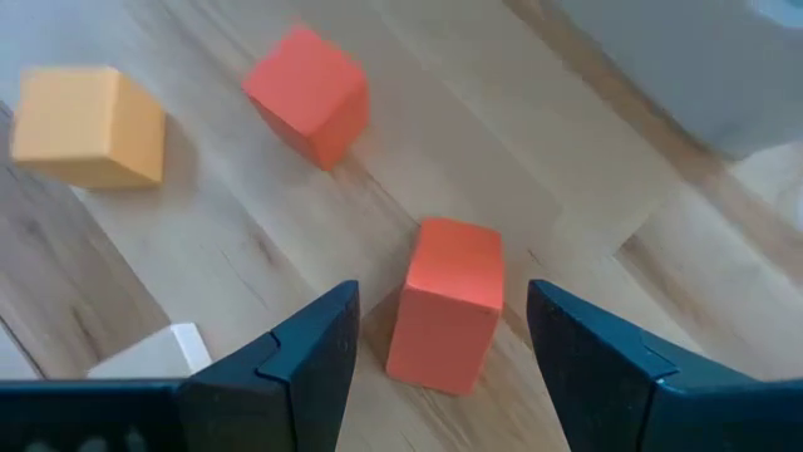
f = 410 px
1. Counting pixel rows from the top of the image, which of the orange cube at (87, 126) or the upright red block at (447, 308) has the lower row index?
the orange cube
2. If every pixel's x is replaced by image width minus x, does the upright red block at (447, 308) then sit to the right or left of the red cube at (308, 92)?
left
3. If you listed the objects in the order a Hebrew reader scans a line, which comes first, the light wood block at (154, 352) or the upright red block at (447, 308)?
the upright red block
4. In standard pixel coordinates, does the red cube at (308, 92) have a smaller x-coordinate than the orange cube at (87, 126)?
no
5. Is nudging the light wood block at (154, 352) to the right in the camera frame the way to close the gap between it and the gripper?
yes
